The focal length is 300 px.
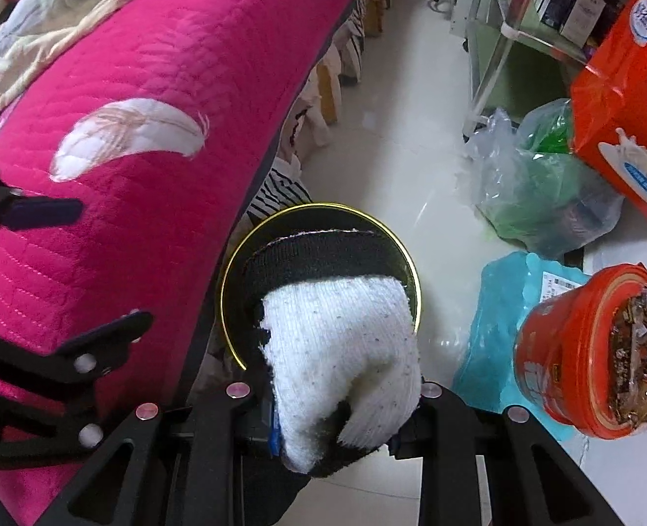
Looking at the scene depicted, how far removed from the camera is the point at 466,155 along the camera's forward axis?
25.02 inches

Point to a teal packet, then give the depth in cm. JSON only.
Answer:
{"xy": [499, 306], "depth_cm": 45.5}

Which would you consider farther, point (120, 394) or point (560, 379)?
point (560, 379)

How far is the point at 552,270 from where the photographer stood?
0.399m

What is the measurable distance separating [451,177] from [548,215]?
260 mm

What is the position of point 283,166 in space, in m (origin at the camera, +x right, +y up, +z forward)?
(-0.062, 0.148, 0.443)

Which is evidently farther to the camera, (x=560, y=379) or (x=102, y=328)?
(x=560, y=379)

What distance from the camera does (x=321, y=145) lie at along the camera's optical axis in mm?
651

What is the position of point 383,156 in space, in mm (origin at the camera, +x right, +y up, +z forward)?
(137, 242, 649)

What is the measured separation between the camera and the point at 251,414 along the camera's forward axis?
0.075m

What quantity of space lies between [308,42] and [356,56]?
0.304m

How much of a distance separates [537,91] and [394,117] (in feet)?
1.298

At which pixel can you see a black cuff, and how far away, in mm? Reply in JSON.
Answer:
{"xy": [318, 253], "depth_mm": 92}

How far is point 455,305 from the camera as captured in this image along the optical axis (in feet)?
1.853

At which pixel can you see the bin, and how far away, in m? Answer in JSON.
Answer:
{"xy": [229, 292], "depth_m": 0.361}

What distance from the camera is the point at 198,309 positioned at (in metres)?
0.324

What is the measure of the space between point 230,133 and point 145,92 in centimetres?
11.5

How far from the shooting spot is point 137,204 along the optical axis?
7.63 inches

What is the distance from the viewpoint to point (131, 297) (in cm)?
21.0

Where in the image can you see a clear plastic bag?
[534,184]

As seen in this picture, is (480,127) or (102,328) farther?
(480,127)
